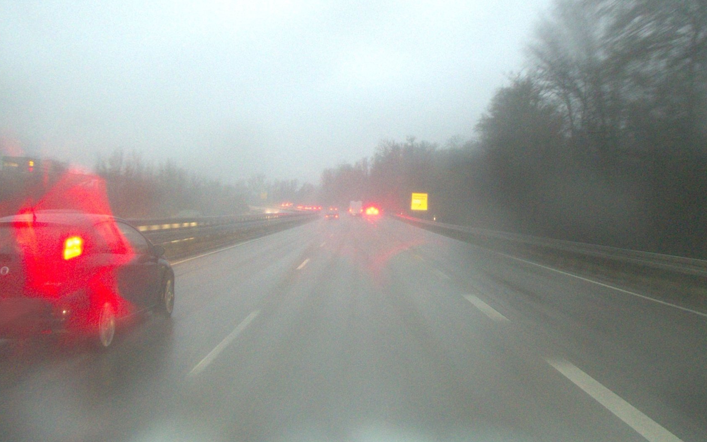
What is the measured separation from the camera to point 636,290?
14275 mm

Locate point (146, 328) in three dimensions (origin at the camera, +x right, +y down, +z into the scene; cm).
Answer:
(-255, 127, 844)

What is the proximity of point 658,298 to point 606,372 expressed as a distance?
6.97m

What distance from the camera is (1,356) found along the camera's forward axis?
17.8 feet

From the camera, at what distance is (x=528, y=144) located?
123 feet

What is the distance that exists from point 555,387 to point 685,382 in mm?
1300

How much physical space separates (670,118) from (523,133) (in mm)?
16042

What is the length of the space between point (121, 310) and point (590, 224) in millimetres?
27428

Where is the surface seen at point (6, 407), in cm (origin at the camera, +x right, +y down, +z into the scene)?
(-271, 138, 537)

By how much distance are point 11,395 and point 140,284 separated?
9.76 feet

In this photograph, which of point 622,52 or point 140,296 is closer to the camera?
point 140,296

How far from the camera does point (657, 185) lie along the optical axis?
23.3m

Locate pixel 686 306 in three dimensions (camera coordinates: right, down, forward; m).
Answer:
(5.88, 1.43, 11.75)

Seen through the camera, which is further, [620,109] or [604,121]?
[604,121]

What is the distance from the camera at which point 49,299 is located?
5.71 m

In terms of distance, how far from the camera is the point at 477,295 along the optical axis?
12727 millimetres

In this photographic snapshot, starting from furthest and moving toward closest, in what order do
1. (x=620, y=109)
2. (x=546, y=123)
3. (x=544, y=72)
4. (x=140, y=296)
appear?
(x=546, y=123) > (x=544, y=72) > (x=620, y=109) > (x=140, y=296)

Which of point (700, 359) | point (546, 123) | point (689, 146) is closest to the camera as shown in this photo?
point (700, 359)

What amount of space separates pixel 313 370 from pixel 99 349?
235 centimetres

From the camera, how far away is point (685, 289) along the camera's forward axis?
45.5 feet

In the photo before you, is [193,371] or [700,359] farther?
[700,359]

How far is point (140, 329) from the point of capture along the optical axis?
8344 mm

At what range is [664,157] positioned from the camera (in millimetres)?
21804
